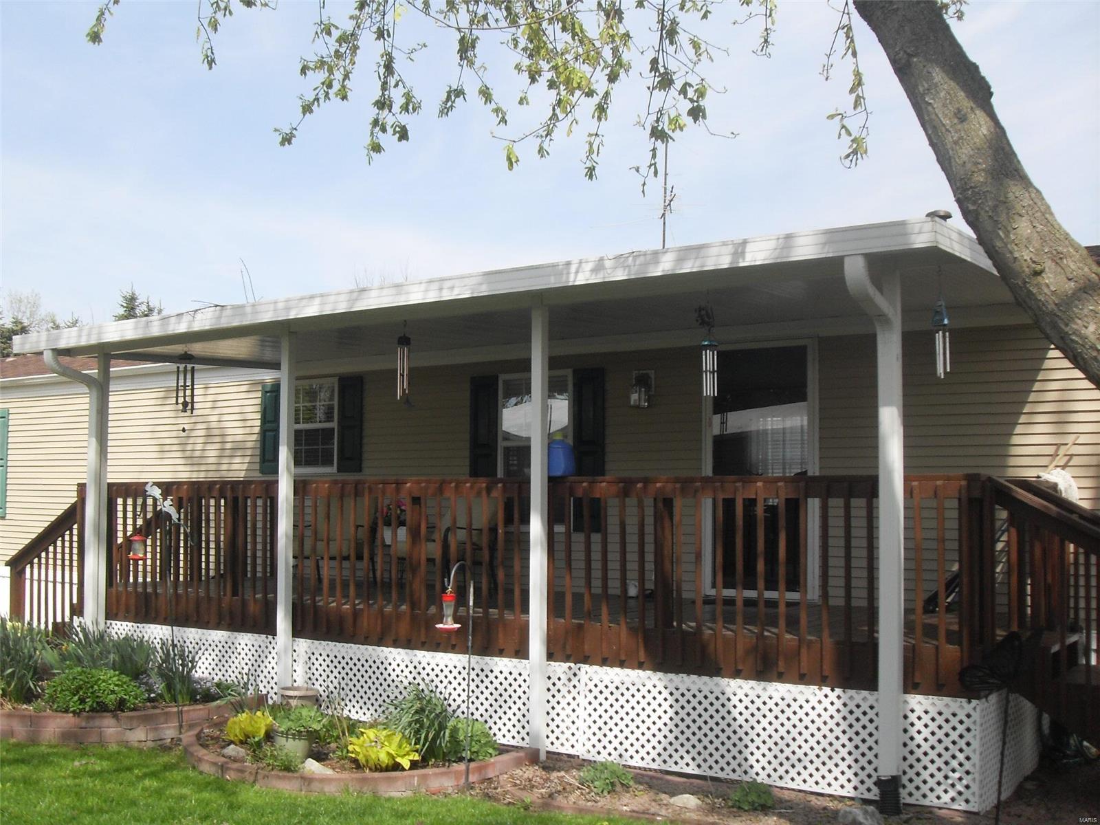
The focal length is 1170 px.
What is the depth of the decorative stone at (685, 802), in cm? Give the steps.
Opposite edges: (671, 797), (701, 805)
True size: about 17.0 cm
Size in pixels = sqrt((701 - 671)^2 + (805 - 797)^2) = 31 px
Depth = focal length * true size / size in pixels = 1170 * 17.0 / 31 = 641.6 cm
